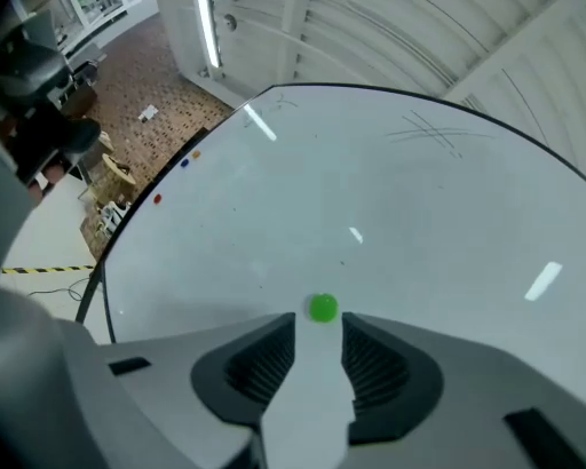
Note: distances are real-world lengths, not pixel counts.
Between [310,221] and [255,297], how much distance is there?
119 millimetres

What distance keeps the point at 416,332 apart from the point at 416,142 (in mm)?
298

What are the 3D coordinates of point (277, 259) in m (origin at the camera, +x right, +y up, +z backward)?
(-0.020, -0.031, -0.220)

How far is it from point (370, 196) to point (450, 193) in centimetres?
11.4

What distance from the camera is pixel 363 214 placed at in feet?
0.67

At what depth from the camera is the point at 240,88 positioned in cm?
244.5

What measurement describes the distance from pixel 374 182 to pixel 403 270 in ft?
0.42

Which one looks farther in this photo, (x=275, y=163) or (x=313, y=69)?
(x=313, y=69)

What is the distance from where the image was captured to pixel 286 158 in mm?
304

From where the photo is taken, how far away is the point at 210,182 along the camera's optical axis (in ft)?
1.17

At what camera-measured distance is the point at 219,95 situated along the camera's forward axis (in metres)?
2.38

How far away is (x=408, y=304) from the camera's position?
0.14 m

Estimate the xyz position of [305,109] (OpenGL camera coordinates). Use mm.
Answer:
(22, 319, -381)

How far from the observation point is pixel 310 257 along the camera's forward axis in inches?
8.08

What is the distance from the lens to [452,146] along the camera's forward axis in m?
0.20

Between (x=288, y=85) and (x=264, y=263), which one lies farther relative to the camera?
(x=288, y=85)

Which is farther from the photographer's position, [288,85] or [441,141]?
[288,85]

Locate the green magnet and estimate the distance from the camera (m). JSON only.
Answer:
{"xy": [324, 307], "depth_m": 0.173}
